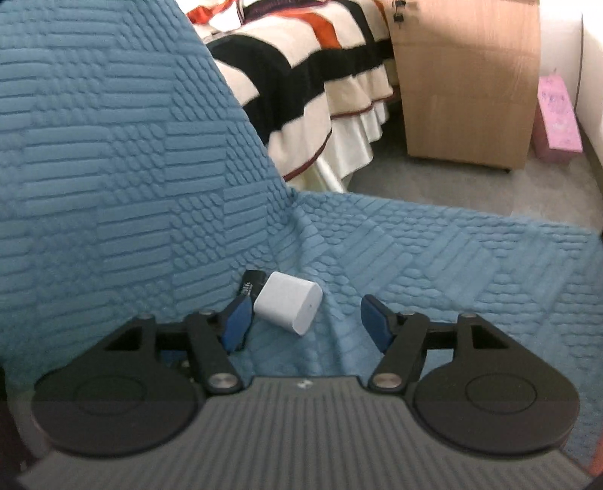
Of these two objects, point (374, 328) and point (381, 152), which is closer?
point (374, 328)

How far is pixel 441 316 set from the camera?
20.1 centimetres

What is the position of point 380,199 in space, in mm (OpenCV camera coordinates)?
(83, -41, 301)

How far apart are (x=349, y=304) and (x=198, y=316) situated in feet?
0.555

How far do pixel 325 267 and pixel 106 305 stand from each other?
20.6 centimetres

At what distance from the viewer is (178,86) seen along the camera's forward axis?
211 millimetres

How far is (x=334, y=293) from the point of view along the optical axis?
248 mm

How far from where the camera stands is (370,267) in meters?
0.253

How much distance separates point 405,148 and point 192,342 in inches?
39.91

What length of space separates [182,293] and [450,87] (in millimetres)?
805

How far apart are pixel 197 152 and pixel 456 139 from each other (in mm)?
805

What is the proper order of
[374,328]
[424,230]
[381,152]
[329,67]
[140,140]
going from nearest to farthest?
[374,328]
[140,140]
[424,230]
[329,67]
[381,152]

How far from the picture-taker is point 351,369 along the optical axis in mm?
200

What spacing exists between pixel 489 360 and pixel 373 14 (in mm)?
906

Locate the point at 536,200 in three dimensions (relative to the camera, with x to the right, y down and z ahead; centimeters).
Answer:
(71.6, -11.0, 63.5)

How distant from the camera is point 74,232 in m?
0.159

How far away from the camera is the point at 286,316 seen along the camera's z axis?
22.5 cm

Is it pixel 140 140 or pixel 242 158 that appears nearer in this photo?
pixel 140 140

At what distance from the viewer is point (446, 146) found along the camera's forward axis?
2.597 feet

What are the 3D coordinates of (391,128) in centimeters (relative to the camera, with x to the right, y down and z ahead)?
(32.9, -40.8, 97.0)

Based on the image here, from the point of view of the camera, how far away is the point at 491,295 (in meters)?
0.192

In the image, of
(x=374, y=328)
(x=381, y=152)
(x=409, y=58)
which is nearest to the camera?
(x=374, y=328)

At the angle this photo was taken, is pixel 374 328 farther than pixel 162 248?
No
